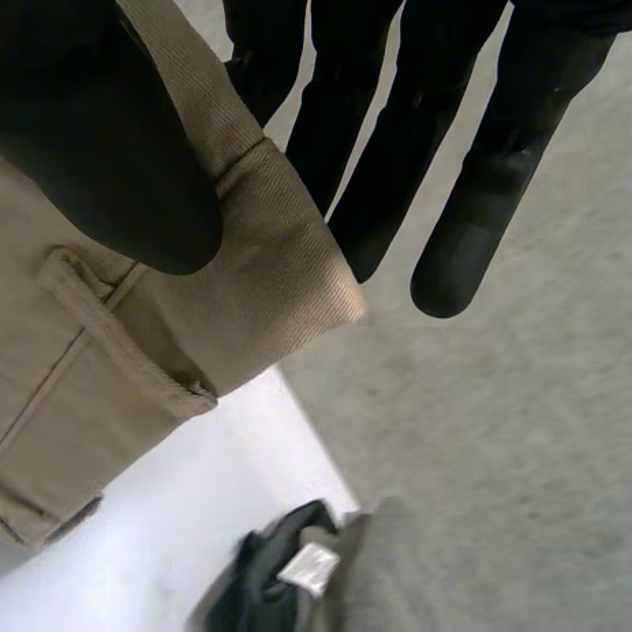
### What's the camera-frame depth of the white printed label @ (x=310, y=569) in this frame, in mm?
417 mm

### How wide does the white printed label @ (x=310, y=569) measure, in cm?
3.1 cm

